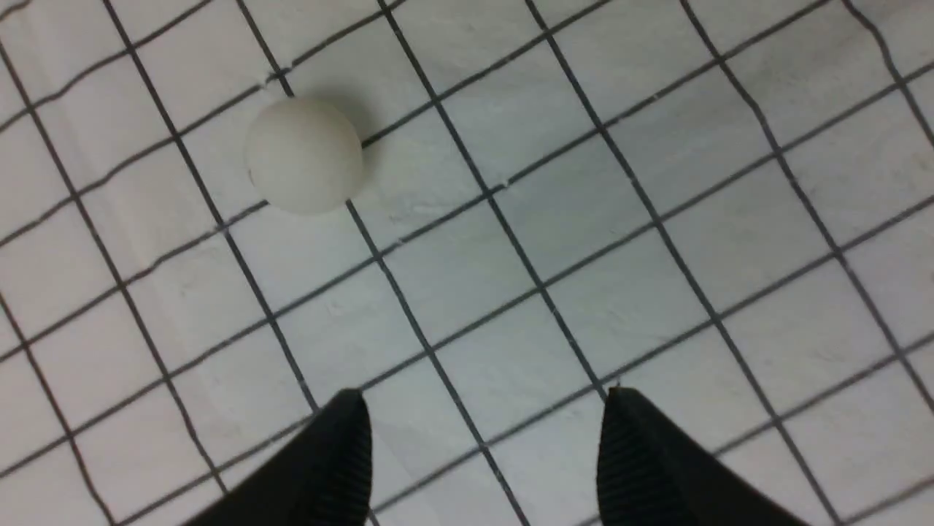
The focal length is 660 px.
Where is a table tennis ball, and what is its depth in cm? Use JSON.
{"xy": [303, 141], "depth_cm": 21.6}
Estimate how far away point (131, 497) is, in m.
0.255
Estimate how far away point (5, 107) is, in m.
0.265
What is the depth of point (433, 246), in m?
0.242
